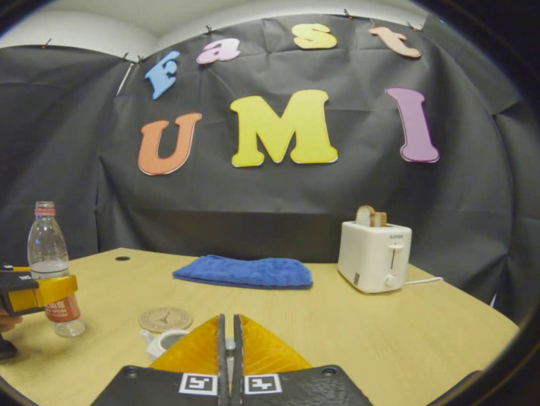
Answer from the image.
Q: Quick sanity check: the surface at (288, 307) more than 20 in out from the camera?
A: no
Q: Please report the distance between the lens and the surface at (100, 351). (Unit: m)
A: 0.149
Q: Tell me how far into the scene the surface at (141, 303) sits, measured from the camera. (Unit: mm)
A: 327
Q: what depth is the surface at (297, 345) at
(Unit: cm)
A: 24.6
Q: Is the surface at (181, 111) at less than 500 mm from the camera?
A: no
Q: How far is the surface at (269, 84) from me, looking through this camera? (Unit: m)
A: 0.734
